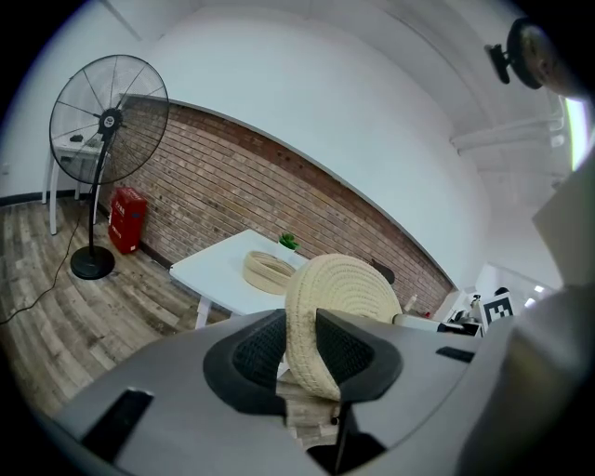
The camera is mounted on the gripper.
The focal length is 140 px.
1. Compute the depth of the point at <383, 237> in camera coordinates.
123.6cm
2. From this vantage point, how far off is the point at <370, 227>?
119.8cm
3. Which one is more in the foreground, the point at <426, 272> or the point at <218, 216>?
the point at <218, 216>
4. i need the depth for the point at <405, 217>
106.6cm
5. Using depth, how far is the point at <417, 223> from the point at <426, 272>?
84.8cm
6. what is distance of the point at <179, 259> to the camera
107.0cm
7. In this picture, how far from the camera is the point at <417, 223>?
109.3cm
